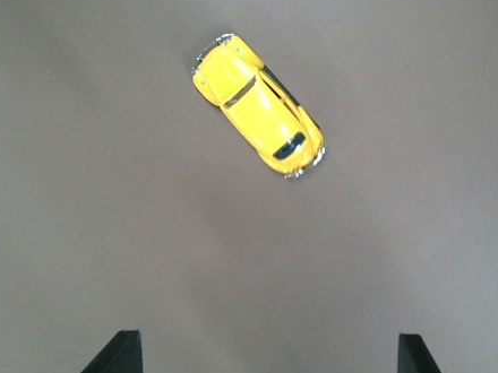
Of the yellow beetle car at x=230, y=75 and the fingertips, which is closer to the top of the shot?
The yellow beetle car at x=230, y=75
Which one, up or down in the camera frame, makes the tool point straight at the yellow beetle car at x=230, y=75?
Up
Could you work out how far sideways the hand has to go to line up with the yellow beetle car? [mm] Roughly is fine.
Left 36 mm
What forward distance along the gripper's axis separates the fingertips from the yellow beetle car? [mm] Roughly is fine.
144 mm
